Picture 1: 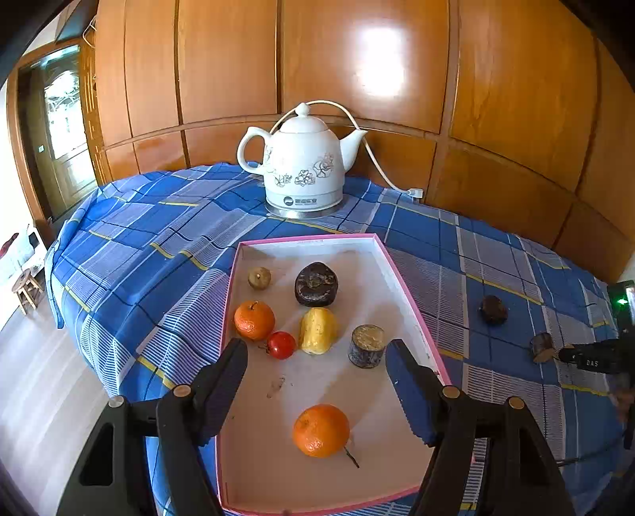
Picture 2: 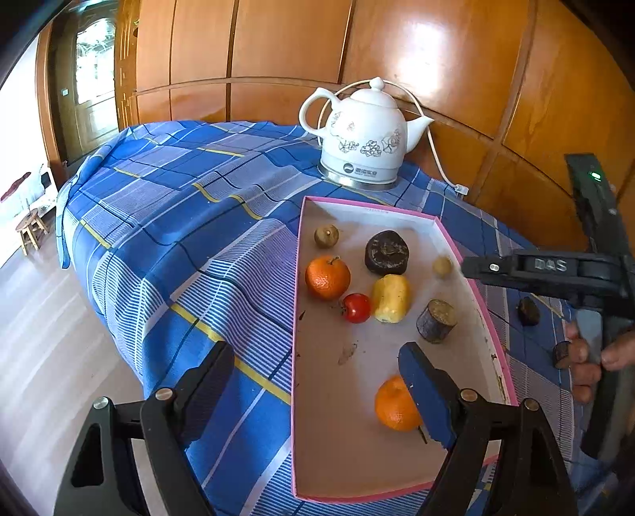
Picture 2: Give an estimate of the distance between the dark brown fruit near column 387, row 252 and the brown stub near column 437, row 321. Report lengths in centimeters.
8.7
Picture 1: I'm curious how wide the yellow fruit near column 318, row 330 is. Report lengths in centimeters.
3.5
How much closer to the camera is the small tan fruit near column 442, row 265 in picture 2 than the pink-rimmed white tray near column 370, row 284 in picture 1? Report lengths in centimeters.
4.8
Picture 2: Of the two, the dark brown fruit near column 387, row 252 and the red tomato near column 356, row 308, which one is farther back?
dark brown fruit
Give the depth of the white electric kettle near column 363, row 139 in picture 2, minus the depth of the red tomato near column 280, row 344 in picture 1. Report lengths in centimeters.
12.3
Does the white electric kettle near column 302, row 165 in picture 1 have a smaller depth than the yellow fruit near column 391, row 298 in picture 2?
Nope
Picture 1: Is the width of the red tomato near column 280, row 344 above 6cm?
Nope
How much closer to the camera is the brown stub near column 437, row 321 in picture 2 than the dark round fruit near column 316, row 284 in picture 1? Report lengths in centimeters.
7.0
